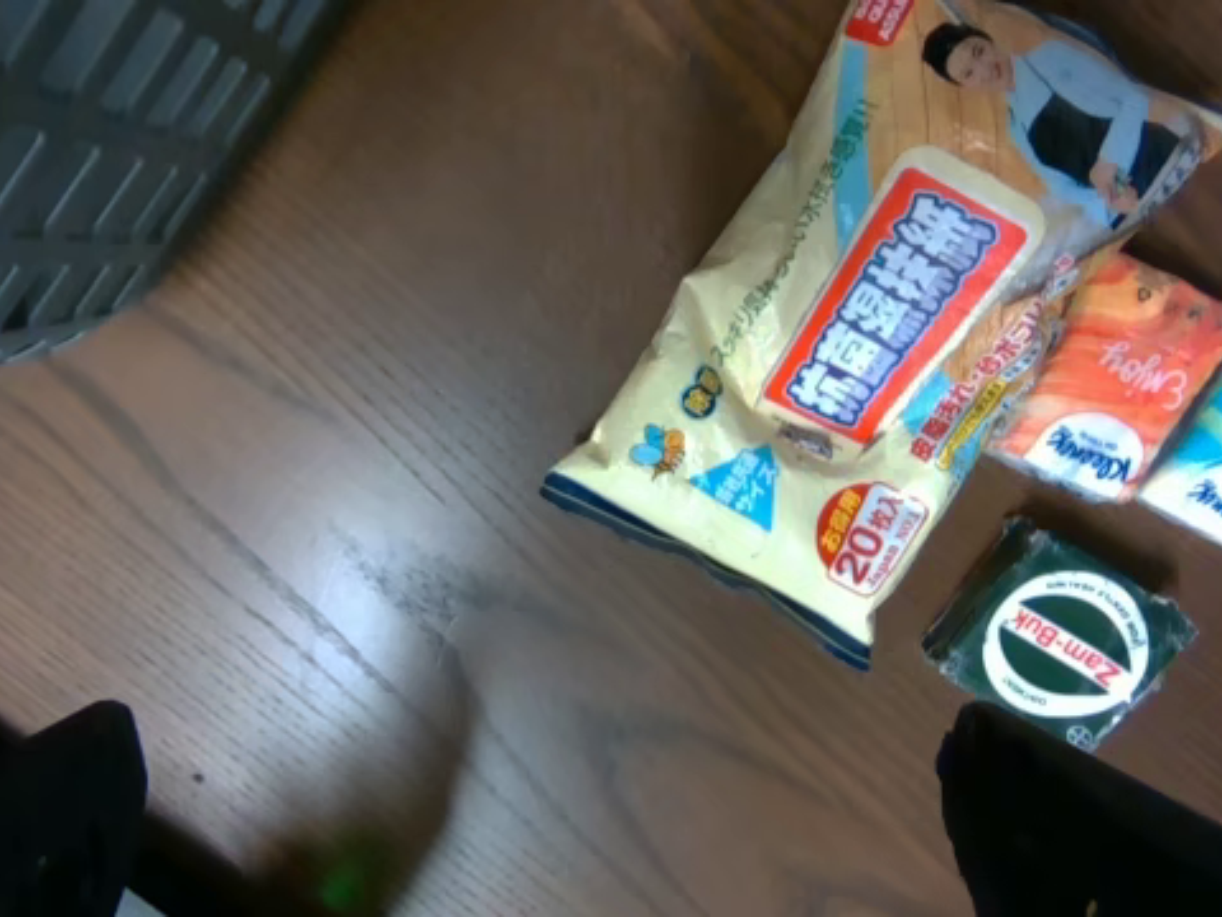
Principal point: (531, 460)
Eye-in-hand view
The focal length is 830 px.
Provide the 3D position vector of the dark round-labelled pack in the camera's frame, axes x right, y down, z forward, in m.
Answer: [0.183, 0.062, 0.288]
